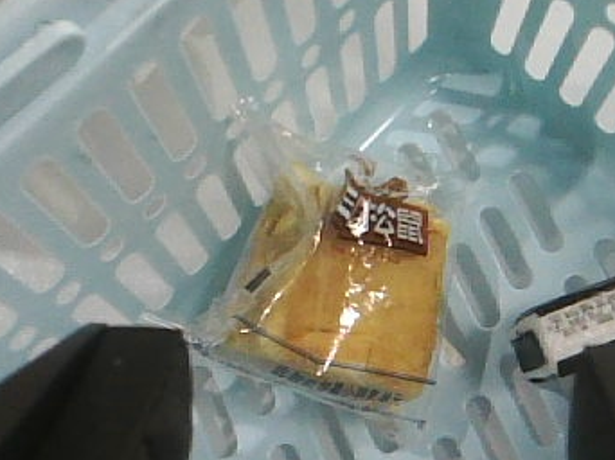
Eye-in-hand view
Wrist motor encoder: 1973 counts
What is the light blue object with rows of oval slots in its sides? It is a plastic basket.
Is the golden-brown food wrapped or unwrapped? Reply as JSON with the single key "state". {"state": "wrapped"}
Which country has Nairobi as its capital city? Nairobi is the capital city of Kenya.
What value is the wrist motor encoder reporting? The wrist motor encoder is reporting 1973 counts.
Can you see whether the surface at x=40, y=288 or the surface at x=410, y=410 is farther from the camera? surface at x=410, y=410
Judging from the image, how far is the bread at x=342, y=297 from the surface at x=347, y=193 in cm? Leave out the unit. 3.7
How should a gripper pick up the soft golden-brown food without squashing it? It should close slowly around the food and lift with only a light grip.
